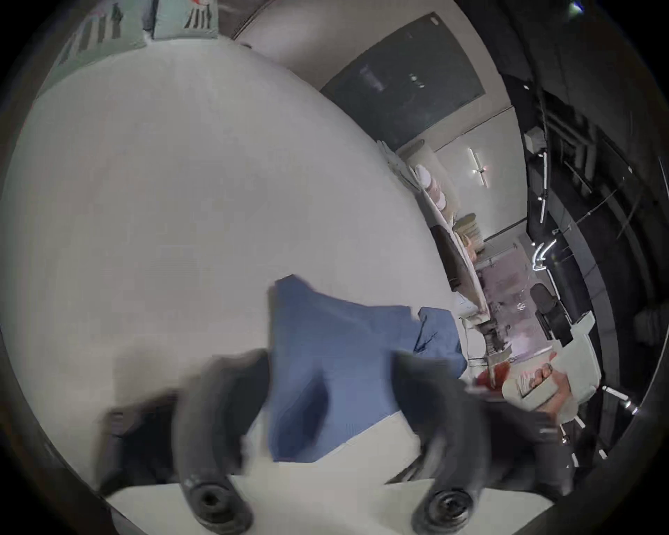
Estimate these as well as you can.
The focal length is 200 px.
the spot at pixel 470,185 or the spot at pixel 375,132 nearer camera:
The spot at pixel 375,132.
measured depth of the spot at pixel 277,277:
18.9 cm.
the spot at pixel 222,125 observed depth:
20.9 cm.
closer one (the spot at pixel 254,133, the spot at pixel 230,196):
The spot at pixel 230,196.
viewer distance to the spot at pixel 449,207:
305.5 cm.
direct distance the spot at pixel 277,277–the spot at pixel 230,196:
10.0 cm.
